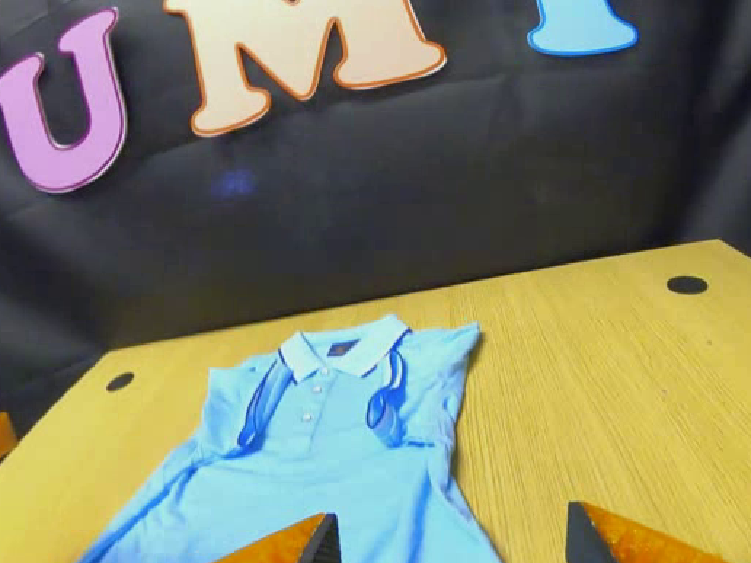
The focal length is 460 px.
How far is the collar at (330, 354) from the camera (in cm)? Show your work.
Actual size ≈ 14.0 cm
Edges: (286, 363), (396, 342)
Size in pixels = √((396 - 286)² + (363 - 342)²) = 112 px
Distance = focal length · actual size / size in pixels = 460 · 14.0 / 112 = 57.5 cm
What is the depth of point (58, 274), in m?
0.571
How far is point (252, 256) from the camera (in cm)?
64.2
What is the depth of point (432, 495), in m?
0.323
